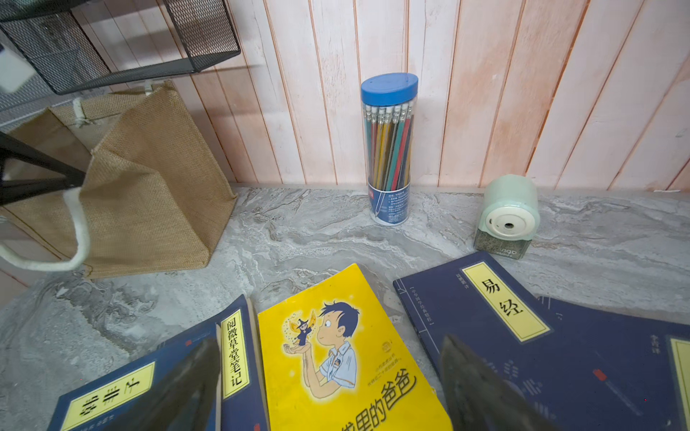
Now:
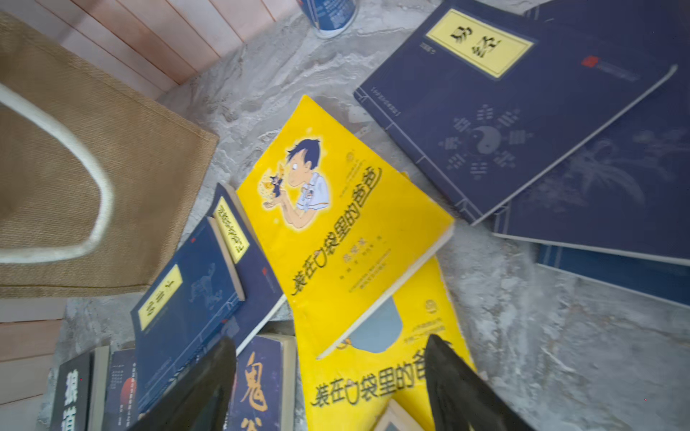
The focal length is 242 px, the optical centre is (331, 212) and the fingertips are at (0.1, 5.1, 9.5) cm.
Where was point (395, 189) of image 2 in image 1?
[427, 409]
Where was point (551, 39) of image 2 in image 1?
[565, 335]
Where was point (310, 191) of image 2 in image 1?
[338, 360]
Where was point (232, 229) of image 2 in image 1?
[235, 352]
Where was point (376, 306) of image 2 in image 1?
out of view
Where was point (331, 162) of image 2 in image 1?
[366, 340]
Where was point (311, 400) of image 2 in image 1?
out of view
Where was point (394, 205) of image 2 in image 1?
[425, 429]
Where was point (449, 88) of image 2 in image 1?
[479, 327]
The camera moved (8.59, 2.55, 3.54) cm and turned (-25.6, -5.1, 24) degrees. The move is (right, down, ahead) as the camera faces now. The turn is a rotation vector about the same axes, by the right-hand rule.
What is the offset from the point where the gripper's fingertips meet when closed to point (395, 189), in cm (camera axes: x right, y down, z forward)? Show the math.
In image 1: (427, 409)
Lens distortion: small
With the camera's turn undone = (427, 409) rotated by (25.6, 5.1, -24) degrees = (475, 229)
Disparity in x = 475 - 395 = 80 px
Pixels from centre = 475 - 331 = 144 px
Depth = (focal length * move right - pixels from centre * move ahead) / disparity = (242 * 8.59 - 144 * 3.54) / 80 = (2078.78 - 509.76) / 80 = 1569.02 / 80 = 19.6 cm
Right of the camera = (x - centre x) * depth / focal length = (395 - 331) * 19.6 / 242 = 5.2 cm
Down from the camera = (y - centre y) * depth / focal length = (189 - 212) * 19.6 / 242 = -1.9 cm
Offset = (right, down, depth) - fingertips = (5.2, -1.9, 19.6) - (0.1, 5.1, 9.5) = (5.1, -7.0, 10.1) cm
Is that point where the fingertips would close? no
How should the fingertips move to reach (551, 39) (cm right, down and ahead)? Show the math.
In image 1: (565, 335)
Lens distortion: small, but non-square pixels can throw off triangulation
Depth by eye ~ 18.2 cm
Right of the camera ~ 16.6 cm
Down from the camera ~ -12.2 cm
Offset = (right, down, depth) - fingertips = (16.6, -12.2, 18.2) - (0.1, 5.1, 9.5) = (16.5, -17.3, 8.7) cm
Is that point where the fingertips would close? no
